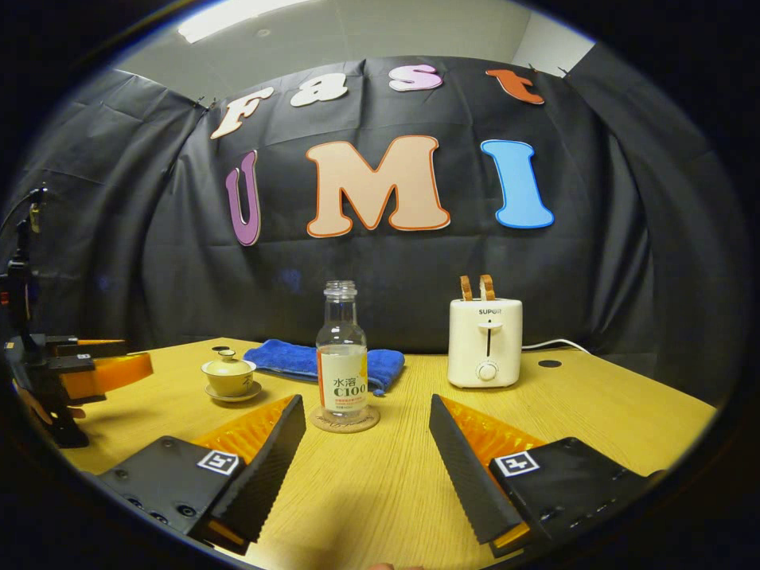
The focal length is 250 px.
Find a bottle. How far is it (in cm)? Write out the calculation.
Pixel: (339, 337)
Edges: (317, 352), (366, 351)
Span in the image = √((366 − 317)² + (352 − 351)²) = 49 px
Real span ≈ 5.9 cm
Depth = focal length × real span ÷ span in the image = 250 × 5.9 ÷ 49 = 30.1 cm
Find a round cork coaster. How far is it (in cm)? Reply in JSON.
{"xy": [368, 417], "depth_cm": 31.7}
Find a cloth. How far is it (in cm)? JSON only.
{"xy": [282, 357], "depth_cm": 48.3}
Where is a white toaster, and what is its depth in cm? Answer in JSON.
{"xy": [485, 328], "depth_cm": 37.4}
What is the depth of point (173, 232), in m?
0.742
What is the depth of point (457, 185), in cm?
57.1
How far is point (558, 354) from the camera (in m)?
0.521
